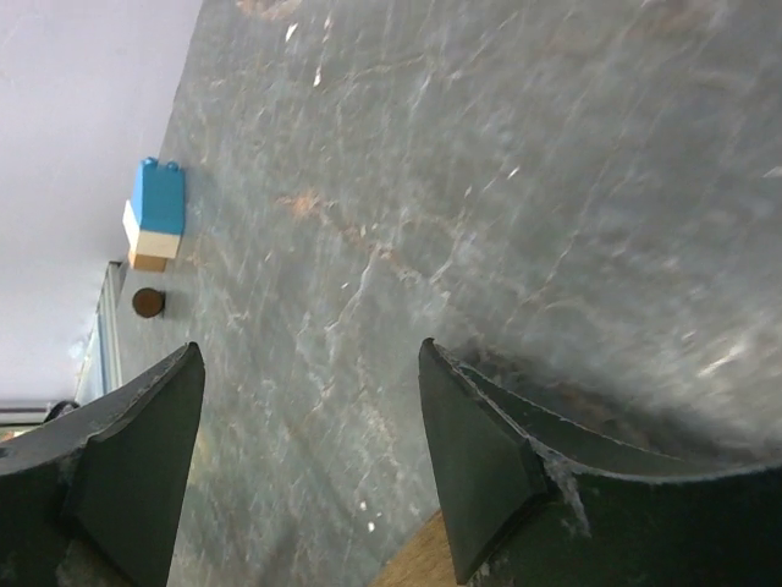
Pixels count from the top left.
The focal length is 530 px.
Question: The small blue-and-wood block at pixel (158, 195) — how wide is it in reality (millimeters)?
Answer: About 40 millimeters

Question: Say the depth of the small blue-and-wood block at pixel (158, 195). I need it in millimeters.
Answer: About 392 millimeters

